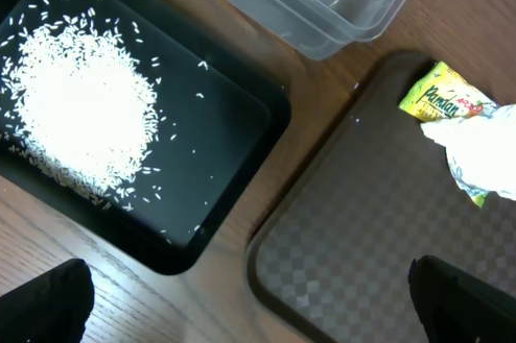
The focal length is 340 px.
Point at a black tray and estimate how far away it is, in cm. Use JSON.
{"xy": [229, 124], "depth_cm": 32.5}
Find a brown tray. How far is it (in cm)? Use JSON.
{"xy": [375, 211], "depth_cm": 34.0}
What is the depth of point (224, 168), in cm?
32.3
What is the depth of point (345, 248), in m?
0.33
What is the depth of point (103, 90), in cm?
30.9
